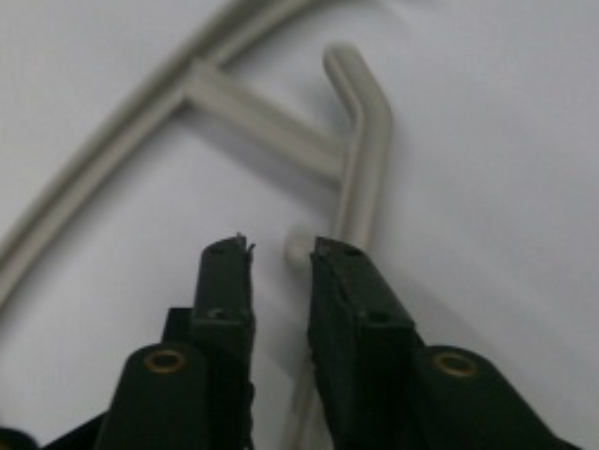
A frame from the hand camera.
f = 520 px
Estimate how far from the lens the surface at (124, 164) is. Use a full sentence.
Seen from the camera, the surface at (124, 164) lies at a depth of 0.144 m.
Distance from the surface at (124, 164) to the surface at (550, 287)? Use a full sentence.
The straight-line distance between the surface at (550, 287) and the surface at (124, 164) is 0.121 m.
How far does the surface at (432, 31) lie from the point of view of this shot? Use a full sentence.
The surface at (432, 31) sits 0.173 m from the camera.
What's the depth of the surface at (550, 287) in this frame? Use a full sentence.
As far as I can tell, the surface at (550, 287) is 0.146 m from the camera.
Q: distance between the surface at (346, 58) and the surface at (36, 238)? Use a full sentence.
From the surface at (346, 58) to the surface at (36, 238) it is 0.107 m.
